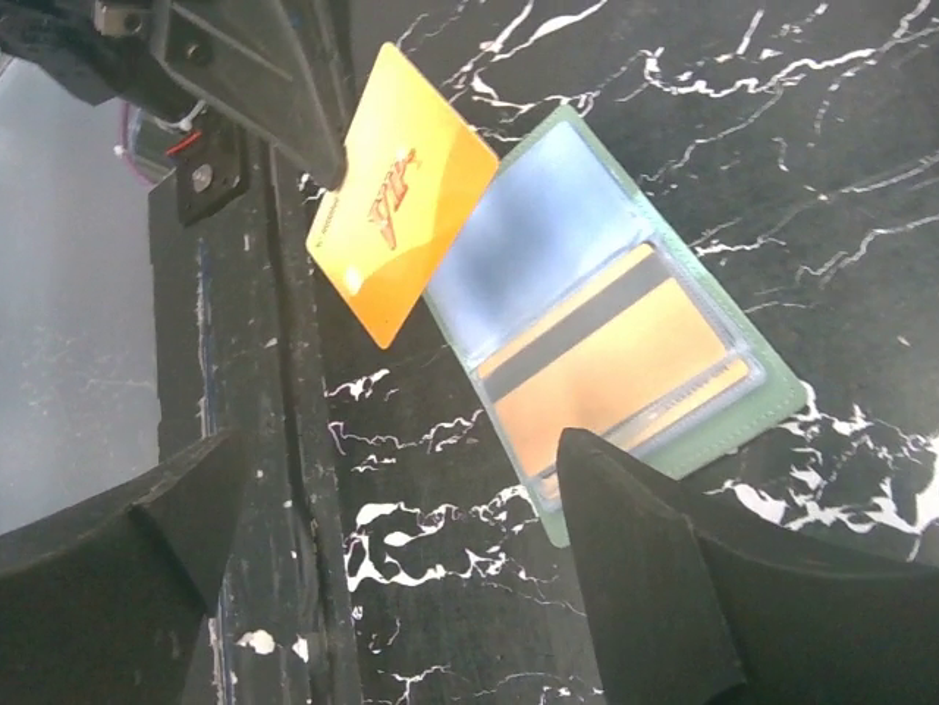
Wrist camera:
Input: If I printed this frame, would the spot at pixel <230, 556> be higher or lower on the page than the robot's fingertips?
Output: In the frame, the spot at pixel <230, 556> appears lower than the robot's fingertips.
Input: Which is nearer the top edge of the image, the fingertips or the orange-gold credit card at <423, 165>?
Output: The orange-gold credit card at <423, 165> is nearer the top of the image than the fingertips.
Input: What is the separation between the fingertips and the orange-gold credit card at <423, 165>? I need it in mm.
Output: 85 millimeters from the fingertips.
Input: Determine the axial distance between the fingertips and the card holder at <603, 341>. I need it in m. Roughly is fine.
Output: Approx. 0.08 meters.
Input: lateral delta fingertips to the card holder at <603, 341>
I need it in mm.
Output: For the card holder at <603, 341>: 82 millimeters right.
